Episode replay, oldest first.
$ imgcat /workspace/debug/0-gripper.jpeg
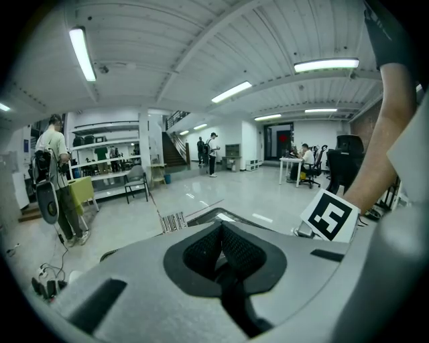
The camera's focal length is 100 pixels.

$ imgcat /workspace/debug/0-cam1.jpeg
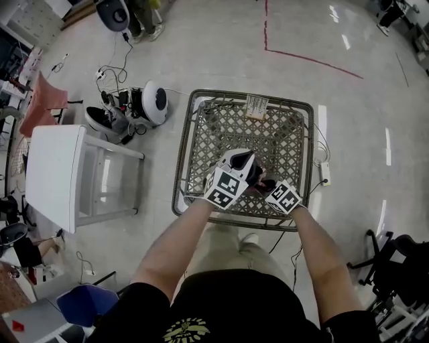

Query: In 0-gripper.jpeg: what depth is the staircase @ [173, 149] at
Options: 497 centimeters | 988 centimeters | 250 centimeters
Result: 497 centimeters
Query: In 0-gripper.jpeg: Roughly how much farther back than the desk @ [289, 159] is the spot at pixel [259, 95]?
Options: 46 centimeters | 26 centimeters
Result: 46 centimeters
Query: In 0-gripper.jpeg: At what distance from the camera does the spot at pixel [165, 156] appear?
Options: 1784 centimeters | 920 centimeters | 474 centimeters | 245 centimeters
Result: 474 centimeters
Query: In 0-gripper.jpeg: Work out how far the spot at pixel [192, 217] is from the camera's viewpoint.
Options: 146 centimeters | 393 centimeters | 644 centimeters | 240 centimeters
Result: 146 centimeters
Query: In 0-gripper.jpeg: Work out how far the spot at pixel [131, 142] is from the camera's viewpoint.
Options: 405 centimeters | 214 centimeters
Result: 214 centimeters
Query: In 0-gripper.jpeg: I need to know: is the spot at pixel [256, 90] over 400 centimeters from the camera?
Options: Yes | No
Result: No
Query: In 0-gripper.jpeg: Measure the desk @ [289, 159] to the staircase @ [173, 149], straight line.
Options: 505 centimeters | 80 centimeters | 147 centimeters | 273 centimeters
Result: 505 centimeters
